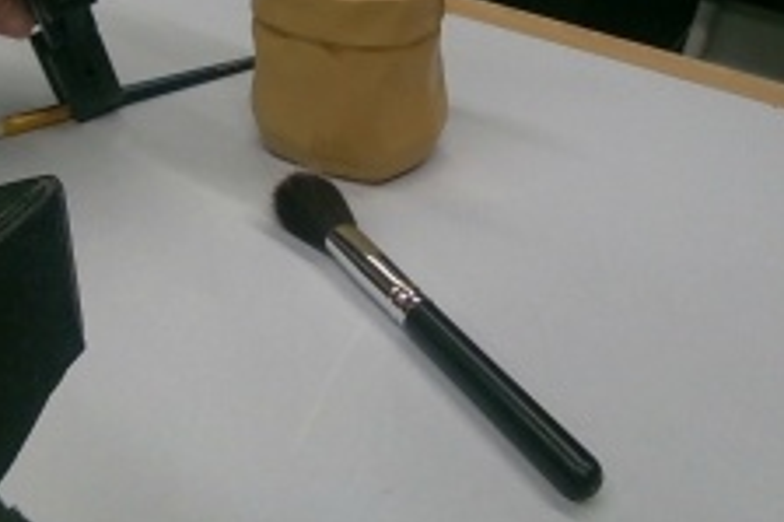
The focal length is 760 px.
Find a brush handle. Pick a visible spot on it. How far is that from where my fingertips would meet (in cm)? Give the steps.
Where the fingertips would meet: pixel (443, 229), depth: about 11.2 cm
Brush handle: pixel (551, 450), depth: about 19.4 cm
Ahead = object depth - fingertip depth = 19.4 - 11.2 = 8.2 cm
Right of the fingertips: about 3.4 cm
Down from the fingertips: about 6.1 cm
Total distance = sqrt(ahead^2 + right^2 + down^2) = sqrt(8.2^2 + 3.4^2 + 6.1^2) = 10.8 cm
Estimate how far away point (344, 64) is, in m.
0.286
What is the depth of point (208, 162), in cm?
32.1
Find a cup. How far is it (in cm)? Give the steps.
Position in the image: (344, 26)
Opposite edges: (257, 63), (439, 63)
Span in pixels = 439 - 257 = 182 px
Real span: about 7.3 cm
Distance = focal length * real span / span in pixels = 760 * 7.3 / 182 = 30.5 cm
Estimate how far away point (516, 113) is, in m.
0.380
